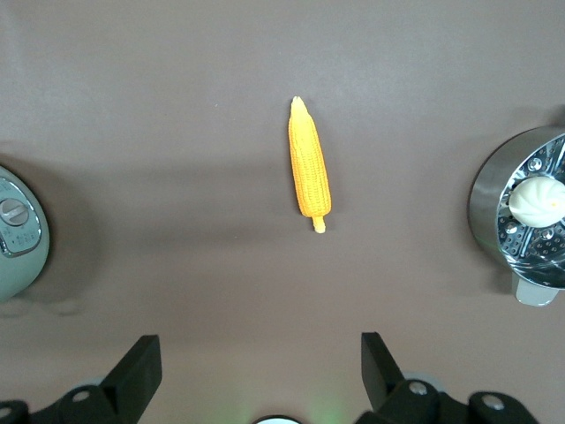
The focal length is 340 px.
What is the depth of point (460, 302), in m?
0.590
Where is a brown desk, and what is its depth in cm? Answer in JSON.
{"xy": [177, 98], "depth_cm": 51.7}
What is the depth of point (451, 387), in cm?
63.6
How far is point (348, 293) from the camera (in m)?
0.591
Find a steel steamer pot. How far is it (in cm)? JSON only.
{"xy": [492, 193], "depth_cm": 48.8}
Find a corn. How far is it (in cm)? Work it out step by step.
Pixel: (309, 168)
Endpoints: (296, 96), (319, 233)
Apparent size = sqrt((319 - 296)^2 + (233 - 96)^2) = 139 px
Actual size ≈ 20.9 cm
Distance = focal length * actual size / apparent size = 340 * 20.9 / 139 = 51.1 cm
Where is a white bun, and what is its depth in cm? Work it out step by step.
Pixel: (537, 200)
Endpoints: (536, 177), (536, 228)
Apparent size = 228 - 177 = 51 px
Actual size ≈ 8.0 cm
Distance = focal length * actual size / apparent size = 340 * 8.0 / 51 = 53.3 cm
